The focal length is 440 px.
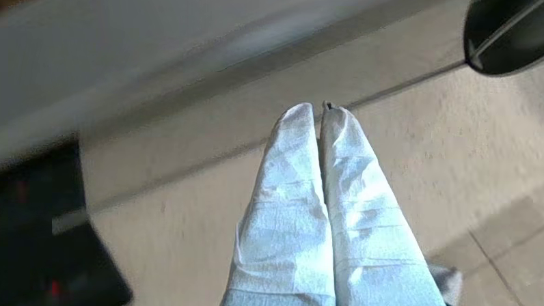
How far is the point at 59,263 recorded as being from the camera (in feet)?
1.25

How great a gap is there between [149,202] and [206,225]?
0.176 feet

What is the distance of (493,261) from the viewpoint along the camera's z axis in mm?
353

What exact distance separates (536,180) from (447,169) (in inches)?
2.74

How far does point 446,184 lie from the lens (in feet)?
1.15

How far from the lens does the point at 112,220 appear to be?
384 millimetres

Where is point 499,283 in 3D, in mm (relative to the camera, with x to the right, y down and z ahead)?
(183, 105, 353)

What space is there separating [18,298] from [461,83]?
0.42 meters

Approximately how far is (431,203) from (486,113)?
0.08 meters

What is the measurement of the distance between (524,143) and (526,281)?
111mm

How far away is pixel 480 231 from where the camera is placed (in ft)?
1.16

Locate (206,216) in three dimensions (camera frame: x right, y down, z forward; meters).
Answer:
(-0.055, 0.053, 0.374)

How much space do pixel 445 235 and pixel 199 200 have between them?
0.671ft

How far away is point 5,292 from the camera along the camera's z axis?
1.269 feet

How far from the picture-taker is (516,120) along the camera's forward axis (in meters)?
0.34

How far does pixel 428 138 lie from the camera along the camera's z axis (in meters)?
0.35

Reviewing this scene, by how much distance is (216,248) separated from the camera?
372 millimetres

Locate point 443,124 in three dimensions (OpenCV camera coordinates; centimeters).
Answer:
(13.6, -2.3, 34.9)
